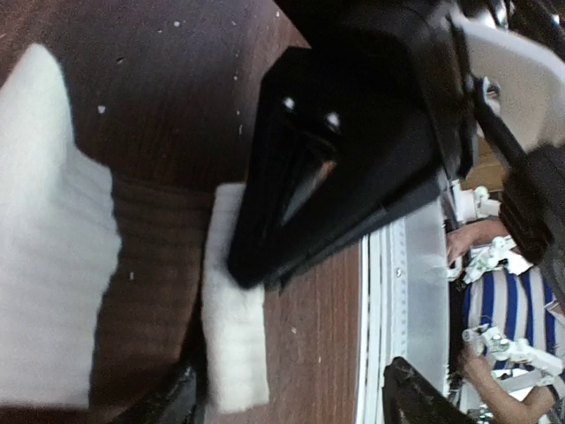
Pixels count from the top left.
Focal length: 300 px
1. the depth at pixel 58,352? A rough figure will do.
6 cm.
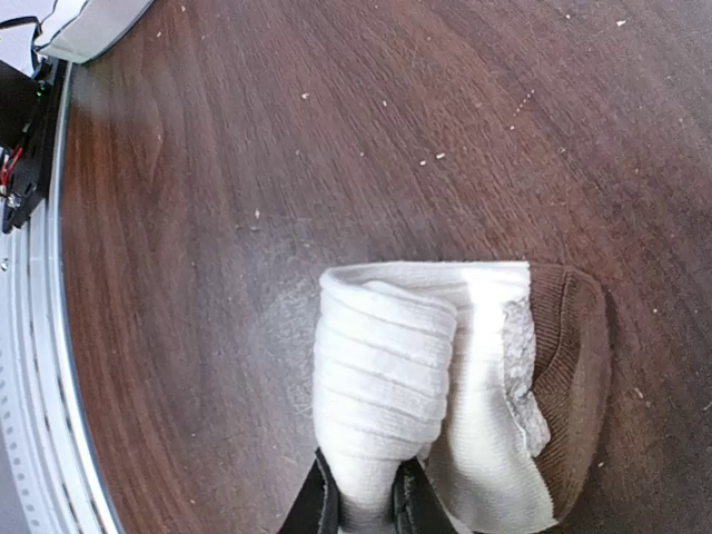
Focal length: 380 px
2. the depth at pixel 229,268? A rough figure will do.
13 cm.
